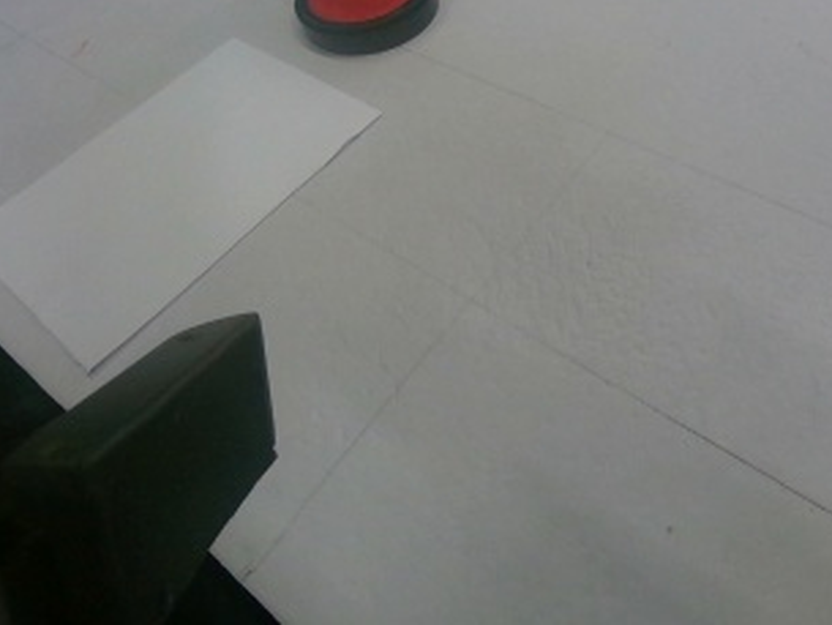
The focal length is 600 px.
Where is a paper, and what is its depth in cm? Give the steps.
Location: (167, 186)
Endpoints: (24, 305), (292, 68)
Apparent span = √((292 - 24)² + (305 - 68)²) = 358 px
Actual span ≈ 14.7 cm
Depth = focal length × actual span / apparent span = 600 × 14.7 / 358 = 24.6 cm
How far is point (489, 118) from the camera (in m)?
0.25
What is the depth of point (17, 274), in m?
0.23
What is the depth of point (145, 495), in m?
0.06
